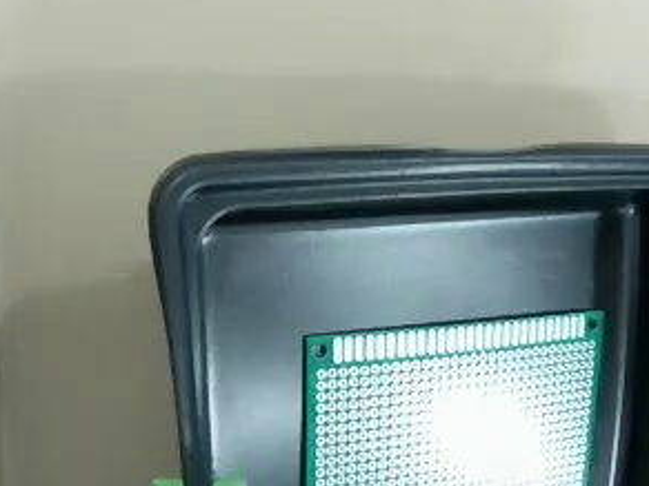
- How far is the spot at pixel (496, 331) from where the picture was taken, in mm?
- About 172 mm from the camera.
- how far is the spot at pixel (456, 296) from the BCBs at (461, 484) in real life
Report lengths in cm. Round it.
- Roughly 4 cm.
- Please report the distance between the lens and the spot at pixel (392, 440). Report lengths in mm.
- About 168 mm.
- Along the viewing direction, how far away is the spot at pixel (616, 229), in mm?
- 180 mm or so.
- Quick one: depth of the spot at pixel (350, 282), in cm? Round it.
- I'd estimate 16 cm.
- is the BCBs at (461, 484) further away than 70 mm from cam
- yes
